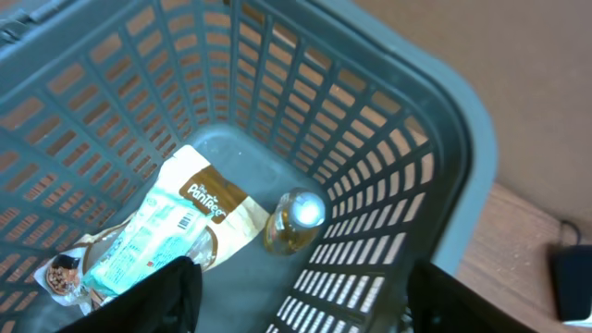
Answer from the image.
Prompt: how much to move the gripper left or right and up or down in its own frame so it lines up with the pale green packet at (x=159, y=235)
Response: left by 15.2 cm; down by 14.2 cm

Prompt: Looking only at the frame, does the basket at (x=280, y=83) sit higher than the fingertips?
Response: yes

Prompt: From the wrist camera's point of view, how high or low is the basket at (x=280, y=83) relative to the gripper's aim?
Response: up by 1.2 cm

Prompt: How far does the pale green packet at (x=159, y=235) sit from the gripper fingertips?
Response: approx. 28.4 cm

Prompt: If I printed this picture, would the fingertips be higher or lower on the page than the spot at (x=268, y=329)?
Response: higher

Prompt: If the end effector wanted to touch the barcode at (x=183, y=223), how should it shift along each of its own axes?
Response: left by 12.9 cm; down by 13.7 cm; forward by 20.9 cm

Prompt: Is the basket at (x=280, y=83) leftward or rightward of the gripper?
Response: left

